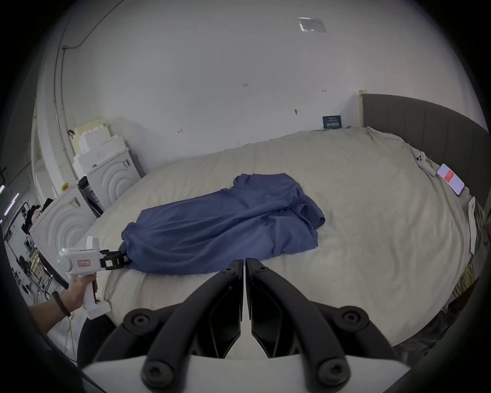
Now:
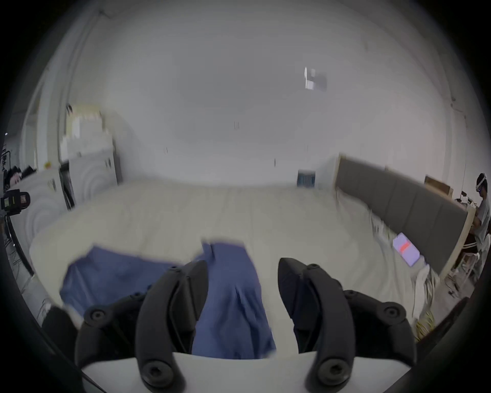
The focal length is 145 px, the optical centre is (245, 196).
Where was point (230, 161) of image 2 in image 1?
[248, 120]
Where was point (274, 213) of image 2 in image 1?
[309, 155]
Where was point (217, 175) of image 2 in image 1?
[239, 138]
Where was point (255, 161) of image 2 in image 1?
[274, 114]
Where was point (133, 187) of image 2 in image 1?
[157, 174]
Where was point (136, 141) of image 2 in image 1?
[148, 133]
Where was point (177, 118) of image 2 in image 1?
[181, 96]
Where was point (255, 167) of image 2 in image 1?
[275, 120]
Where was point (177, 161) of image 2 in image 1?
[195, 136]
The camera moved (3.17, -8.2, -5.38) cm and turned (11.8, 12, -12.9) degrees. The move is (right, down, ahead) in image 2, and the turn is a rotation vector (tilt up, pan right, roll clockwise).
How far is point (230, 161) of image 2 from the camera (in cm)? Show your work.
Match in image 1: (248, 120)
Lens distortion: too large to triangulate
Depth by eye ≈ 120.3 cm
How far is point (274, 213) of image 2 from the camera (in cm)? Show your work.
Match in image 1: (309, 155)
Lens distortion: too large to triangulate
Depth by eye ≈ 70.9 cm
